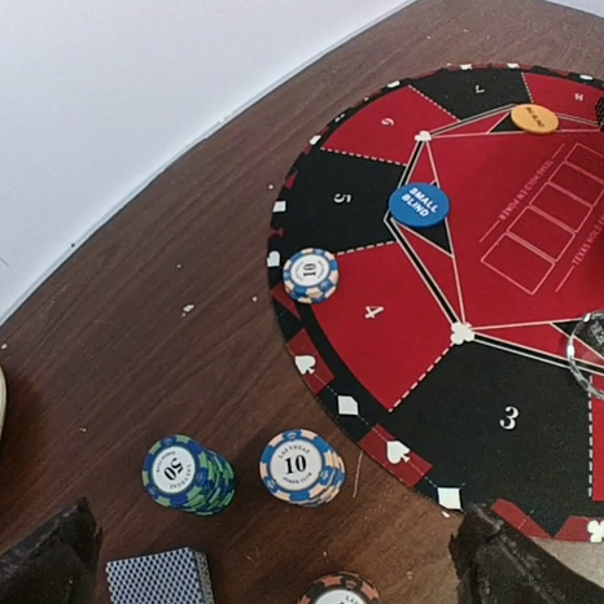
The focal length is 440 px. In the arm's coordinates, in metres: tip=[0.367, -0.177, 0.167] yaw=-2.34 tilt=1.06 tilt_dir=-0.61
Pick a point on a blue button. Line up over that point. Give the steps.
Blue button: pixel (419, 205)
Spot straight below the gripper: (352, 557)
Offset right in the picture ≈ 0.077 m
Offset up in the picture ≈ 0.244 m
Picture right, in the arm's axes = (cos(yaw), sin(yaw)) = (cos(-2.34), sin(-2.34)) = (-0.696, -0.718)
Picture up, in the arm's axes = (-sin(yaw), cos(yaw)) = (0.718, -0.696)
Move = offset right × picture right + offset up × picture up = 0.077 × (-0.696, -0.718) + 0.244 × (0.718, -0.696) = (0.122, -0.225) m
Goal = tip + move = (0.367, -0.177) + (0.122, -0.225) = (0.489, -0.402) m
Length of the move = √(0.122² + (-0.225)²) = 0.256 m
Lined up before the move (within 0.02 m)? 0.256 ≥ 0.02, so no
